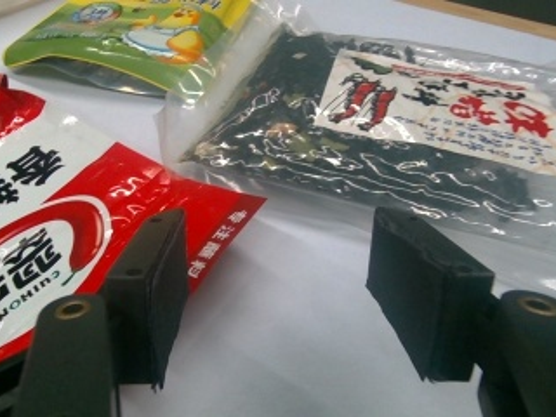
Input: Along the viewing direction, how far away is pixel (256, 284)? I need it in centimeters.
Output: 16.1cm
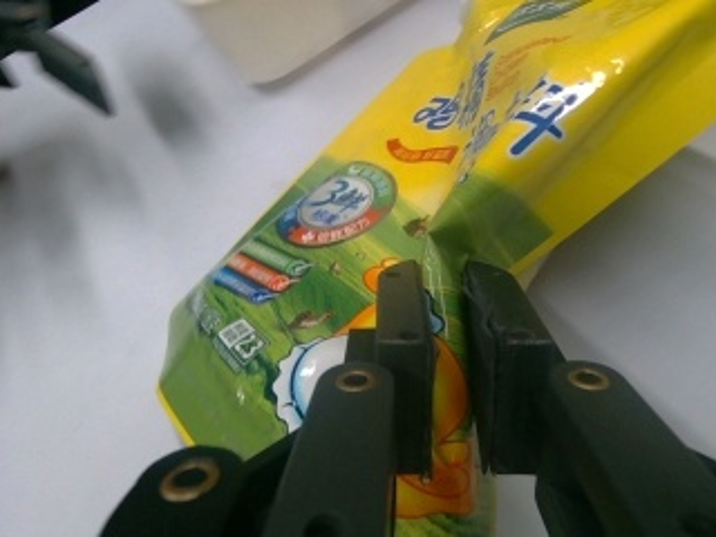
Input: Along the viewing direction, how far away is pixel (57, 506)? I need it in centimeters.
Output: 16.4cm
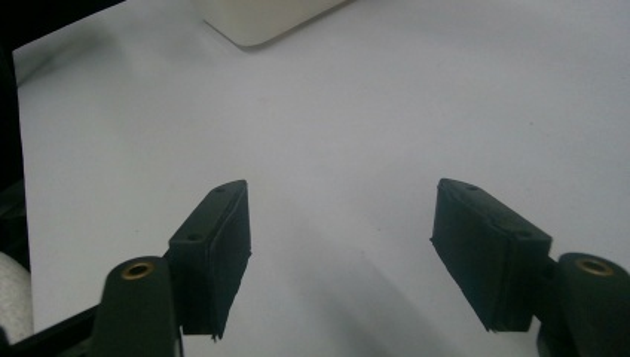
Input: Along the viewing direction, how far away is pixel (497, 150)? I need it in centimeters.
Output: 16.0cm
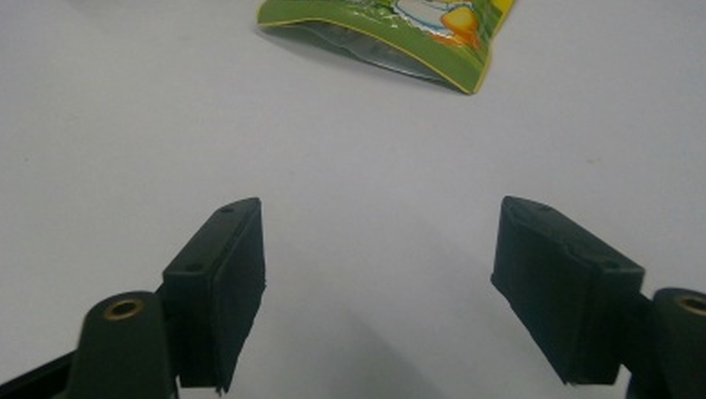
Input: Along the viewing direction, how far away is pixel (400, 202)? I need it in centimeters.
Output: 17.4cm
